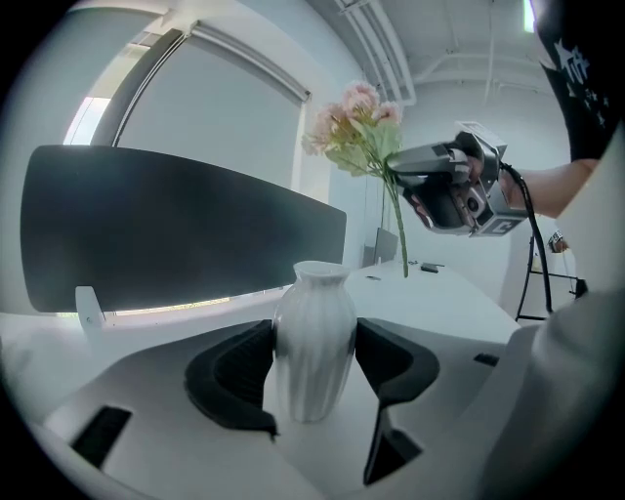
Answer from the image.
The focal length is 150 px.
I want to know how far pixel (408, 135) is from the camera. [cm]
134.6
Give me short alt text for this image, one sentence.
A wrist-camera view of a white vase between black gripper fingers, with pink flowers held up nearby.
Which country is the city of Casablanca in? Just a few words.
Morocco, in North Africa
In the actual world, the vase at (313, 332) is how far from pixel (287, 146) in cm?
77.2
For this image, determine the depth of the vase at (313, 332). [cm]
6.8
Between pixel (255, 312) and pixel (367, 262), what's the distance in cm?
99.2
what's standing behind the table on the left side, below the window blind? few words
a dark gray panel
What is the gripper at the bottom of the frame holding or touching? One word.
vase
